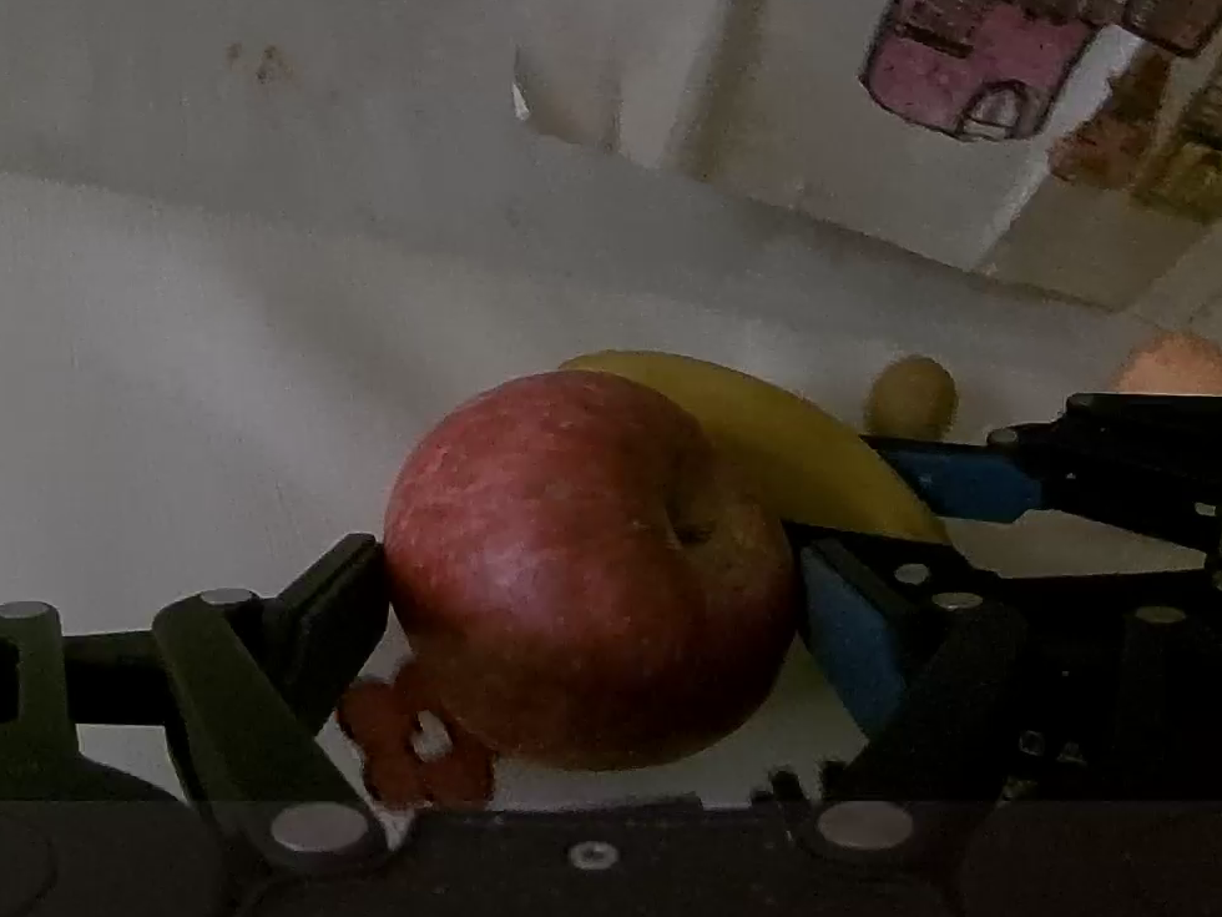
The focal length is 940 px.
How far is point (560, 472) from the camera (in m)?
0.132
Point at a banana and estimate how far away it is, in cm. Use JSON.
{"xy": [783, 447], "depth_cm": 20.5}
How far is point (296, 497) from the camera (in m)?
0.180
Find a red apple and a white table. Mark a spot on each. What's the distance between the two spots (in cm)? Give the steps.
Red apple: at (584, 572), depth ≈ 12.5 cm
White table: at (23, 422), depth ≈ 16.0 cm
Offset in the image plane ≈ 11.3 cm
Depth offset = 16.0 − 12.5 = 3.5 cm
Total distance = √(offset in the image plane² + depth offset²) = √(11.3² + 3.5²) = 11.8 cm
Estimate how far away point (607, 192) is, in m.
0.257
